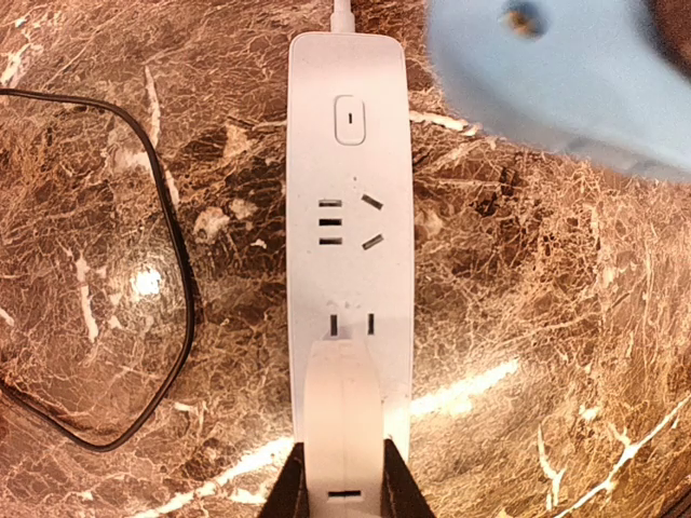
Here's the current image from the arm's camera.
Between the surface at (55, 183) and the surface at (542, 372), the nearer to the camera turns out to be the surface at (55, 183).
The surface at (32, 186) appears at a camera distance of 14 centimetres.
Of the surface at (379, 157) and the surface at (532, 300), nearest the camera position is the surface at (379, 157).
From the lens, the surface at (249, 359) is about 15 centimetres away.
The estimated depth of the surface at (167, 48) from the camera is 14 centimetres.
